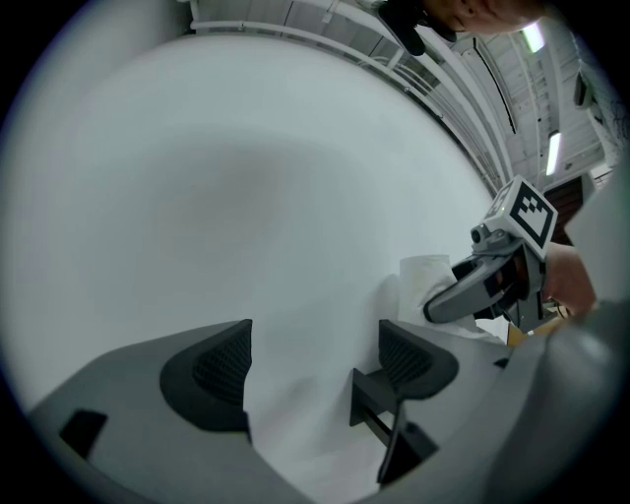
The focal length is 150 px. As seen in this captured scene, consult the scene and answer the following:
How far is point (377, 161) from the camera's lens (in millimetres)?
241

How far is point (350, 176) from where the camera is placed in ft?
0.667

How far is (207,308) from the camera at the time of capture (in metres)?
0.106

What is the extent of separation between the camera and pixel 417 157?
0.332 meters

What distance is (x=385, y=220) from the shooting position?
208 millimetres

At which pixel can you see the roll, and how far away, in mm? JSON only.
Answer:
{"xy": [423, 282], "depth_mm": 133}

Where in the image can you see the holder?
(380, 408)

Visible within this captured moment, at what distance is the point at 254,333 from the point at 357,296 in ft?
0.372

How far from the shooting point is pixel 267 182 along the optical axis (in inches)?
6.01

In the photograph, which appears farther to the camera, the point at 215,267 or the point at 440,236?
the point at 440,236

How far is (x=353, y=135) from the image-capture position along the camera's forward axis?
0.238 m

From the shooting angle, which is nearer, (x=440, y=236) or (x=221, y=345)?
(x=221, y=345)

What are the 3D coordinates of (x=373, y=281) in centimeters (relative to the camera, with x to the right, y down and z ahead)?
(7.0, 3.7, 17.5)

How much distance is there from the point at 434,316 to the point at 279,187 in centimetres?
20.9

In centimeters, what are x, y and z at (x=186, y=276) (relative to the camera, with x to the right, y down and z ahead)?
(-11.3, 2.2, 10.4)

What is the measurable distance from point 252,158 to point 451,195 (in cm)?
56.6

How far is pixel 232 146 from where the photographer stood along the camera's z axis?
14.6cm

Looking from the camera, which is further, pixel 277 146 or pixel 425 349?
pixel 277 146

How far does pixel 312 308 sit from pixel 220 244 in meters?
0.107
